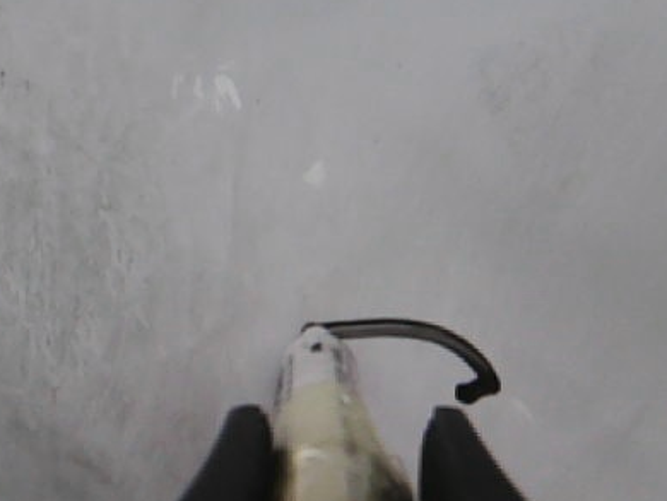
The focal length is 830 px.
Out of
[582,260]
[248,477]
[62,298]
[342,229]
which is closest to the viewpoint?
[248,477]

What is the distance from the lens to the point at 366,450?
10.1cm

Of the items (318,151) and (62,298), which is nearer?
(318,151)

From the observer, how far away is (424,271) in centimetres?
17.9

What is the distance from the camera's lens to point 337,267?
187mm

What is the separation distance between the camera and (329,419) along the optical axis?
10.8 cm

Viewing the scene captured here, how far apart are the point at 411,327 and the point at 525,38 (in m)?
0.07

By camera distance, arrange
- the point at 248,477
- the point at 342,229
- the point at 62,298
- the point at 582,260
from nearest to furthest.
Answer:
the point at 248,477, the point at 582,260, the point at 342,229, the point at 62,298

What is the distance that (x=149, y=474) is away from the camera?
0.652 ft

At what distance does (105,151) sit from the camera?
218mm

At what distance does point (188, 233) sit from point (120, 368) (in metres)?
0.04

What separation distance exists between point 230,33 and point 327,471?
0.456ft

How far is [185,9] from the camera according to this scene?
213 millimetres

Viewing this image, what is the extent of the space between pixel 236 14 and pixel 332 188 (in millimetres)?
53

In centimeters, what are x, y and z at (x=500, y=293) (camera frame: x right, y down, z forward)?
(3.4, 0.9, 17.2)

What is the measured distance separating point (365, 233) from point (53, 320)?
0.09 m

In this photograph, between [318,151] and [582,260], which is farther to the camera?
[318,151]

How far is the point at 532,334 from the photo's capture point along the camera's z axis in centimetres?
16.8

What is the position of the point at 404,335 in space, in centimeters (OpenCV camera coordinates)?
(1.5, 1.8, 17.9)

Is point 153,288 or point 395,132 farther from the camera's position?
point 153,288

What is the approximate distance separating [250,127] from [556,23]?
0.07m

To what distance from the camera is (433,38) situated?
0.18 metres

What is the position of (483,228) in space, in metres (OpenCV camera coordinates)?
(0.031, -0.005, 0.175)
